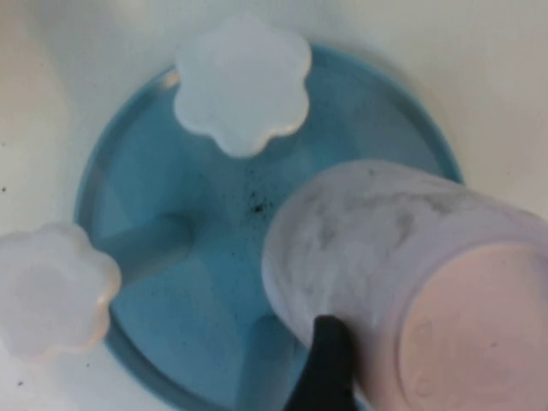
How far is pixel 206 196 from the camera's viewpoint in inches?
10.26

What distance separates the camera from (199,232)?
262mm

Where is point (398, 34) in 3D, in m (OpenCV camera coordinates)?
(0.063, -0.090, 0.259)

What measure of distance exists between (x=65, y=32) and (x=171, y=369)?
182 millimetres

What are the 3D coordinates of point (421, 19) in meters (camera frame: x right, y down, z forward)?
(0.074, -0.098, 0.259)

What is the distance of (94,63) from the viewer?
0.270m

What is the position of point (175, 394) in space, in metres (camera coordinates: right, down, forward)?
(-0.049, 0.091, 0.268)

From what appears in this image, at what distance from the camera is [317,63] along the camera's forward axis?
10.03 inches

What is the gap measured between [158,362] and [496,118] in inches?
8.29

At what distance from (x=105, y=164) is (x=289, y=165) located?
92mm

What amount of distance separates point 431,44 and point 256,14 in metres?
0.088

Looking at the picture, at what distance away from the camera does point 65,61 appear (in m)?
0.271

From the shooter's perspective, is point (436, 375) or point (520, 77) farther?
point (520, 77)

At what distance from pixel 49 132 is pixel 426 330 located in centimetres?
23.6

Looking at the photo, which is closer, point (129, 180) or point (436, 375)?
point (436, 375)

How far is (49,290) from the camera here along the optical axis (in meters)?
0.129

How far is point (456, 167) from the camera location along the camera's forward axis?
25.6 cm

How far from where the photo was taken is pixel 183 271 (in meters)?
0.264

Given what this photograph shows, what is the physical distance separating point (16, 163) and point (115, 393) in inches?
5.16

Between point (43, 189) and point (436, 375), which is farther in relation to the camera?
point (43, 189)

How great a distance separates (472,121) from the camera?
0.856ft
